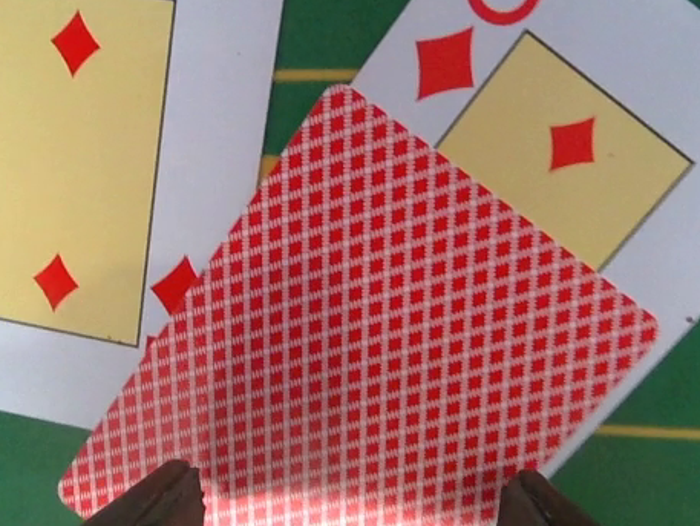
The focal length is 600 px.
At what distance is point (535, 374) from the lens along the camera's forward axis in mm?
93

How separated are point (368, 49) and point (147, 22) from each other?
34mm

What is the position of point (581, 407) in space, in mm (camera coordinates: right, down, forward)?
(36, 23, 93)

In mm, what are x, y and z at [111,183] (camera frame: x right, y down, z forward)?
(-39, -13, 97)

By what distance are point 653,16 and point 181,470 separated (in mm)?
93

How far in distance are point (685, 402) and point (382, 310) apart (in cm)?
4.9

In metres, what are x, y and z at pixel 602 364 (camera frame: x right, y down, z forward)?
(0.039, 0.016, 0.092)

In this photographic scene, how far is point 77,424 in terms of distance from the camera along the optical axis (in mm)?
103

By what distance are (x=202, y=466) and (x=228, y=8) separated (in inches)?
2.92

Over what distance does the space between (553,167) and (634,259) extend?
0.061ft

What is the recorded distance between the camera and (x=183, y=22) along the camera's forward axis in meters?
0.093

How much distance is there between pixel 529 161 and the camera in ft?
0.295

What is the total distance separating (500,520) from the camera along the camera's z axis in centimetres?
8.8

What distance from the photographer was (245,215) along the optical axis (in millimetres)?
95

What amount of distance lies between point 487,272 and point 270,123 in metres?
0.041

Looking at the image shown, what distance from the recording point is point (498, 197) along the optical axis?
0.298 ft

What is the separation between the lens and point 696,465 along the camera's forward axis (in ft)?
0.305

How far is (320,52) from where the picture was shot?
9.2 cm
